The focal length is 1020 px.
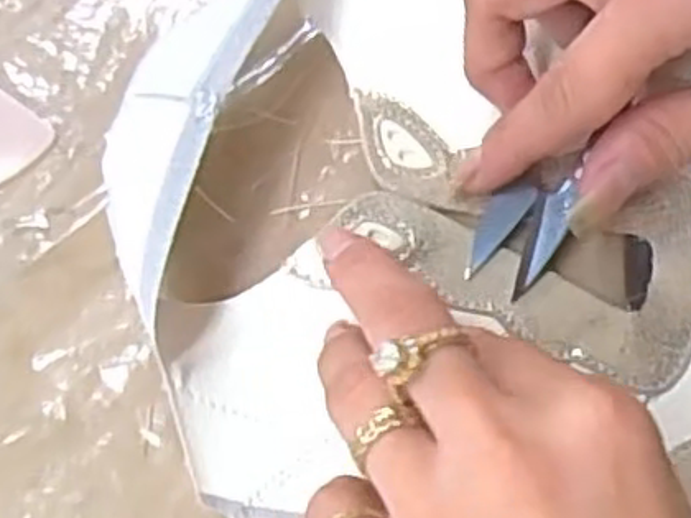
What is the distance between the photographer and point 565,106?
244 millimetres

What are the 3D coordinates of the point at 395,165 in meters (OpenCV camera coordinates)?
(0.014, -0.026, 0.282)

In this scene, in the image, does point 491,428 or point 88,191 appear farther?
point 88,191

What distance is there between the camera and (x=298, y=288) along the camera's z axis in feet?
0.90

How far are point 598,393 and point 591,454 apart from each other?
0.040 ft

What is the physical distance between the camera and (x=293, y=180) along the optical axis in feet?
0.94

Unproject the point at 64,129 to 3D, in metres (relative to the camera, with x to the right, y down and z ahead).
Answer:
(-0.079, -0.037, 0.293)

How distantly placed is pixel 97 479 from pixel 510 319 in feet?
0.37

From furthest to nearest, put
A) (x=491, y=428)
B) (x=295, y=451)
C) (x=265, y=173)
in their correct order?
(x=265, y=173), (x=295, y=451), (x=491, y=428)

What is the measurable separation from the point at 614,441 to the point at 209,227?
13.8 centimetres

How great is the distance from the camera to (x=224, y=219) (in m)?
0.29

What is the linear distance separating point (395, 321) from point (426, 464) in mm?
31

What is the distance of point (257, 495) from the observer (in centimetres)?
25.2

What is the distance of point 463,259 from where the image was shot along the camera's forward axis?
0.27 metres

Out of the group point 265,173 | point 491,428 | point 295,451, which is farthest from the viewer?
point 265,173

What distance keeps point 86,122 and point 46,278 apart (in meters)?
0.05

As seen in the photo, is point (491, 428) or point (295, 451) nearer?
point (491, 428)

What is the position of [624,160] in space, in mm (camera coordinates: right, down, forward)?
(71, -25, 254)

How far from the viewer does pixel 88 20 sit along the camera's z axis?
30.2cm

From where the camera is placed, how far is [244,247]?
28.2cm

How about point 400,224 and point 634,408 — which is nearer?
point 634,408

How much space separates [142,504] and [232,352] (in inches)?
1.70

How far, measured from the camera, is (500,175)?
26.6 cm
